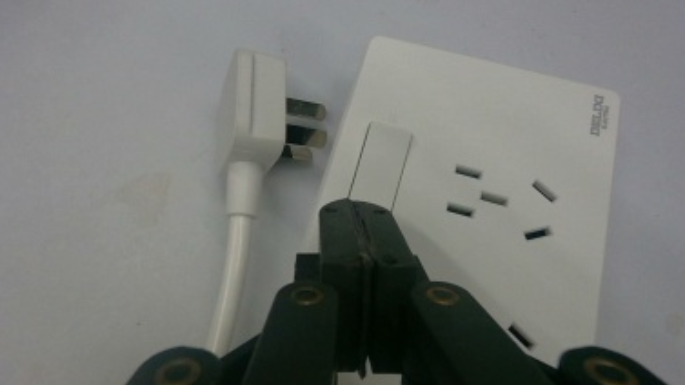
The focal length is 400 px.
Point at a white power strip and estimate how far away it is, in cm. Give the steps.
Pixel: (475, 146)
Edge pixels: (330, 167), (606, 233)
Span in the image = √((606 − 330)² + (233 − 167)²) = 284 px
True span ≈ 8.4 cm
Depth = focal length × true span / span in the image = 400 × 8.4 / 284 = 11.8 cm
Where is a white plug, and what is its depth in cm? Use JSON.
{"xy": [257, 140], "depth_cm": 11.8}
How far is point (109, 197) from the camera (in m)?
0.150
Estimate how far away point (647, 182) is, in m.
0.142
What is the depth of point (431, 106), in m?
0.127
